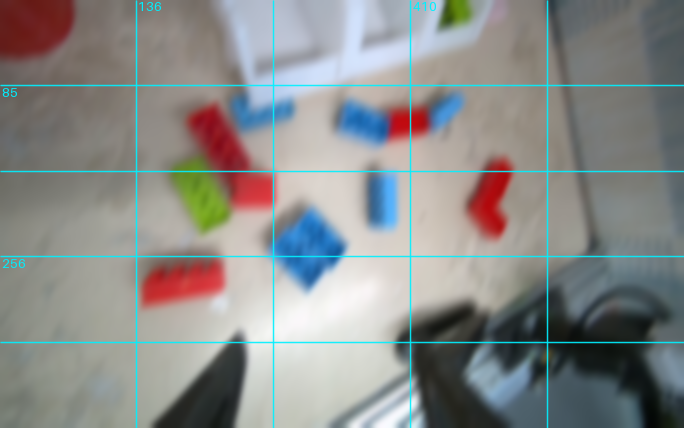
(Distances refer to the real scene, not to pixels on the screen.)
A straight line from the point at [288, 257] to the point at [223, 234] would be 0.07 m long.
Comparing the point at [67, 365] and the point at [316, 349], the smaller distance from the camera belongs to the point at [67, 365].
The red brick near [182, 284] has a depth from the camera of 0.20 m.
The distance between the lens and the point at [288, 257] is 0.27 m.
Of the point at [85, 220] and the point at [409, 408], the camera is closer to the point at [85, 220].
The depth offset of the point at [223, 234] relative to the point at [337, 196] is -0.06 m.
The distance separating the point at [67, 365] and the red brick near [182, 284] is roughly 0.11 m.
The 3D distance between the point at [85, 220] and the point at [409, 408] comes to 0.43 m.
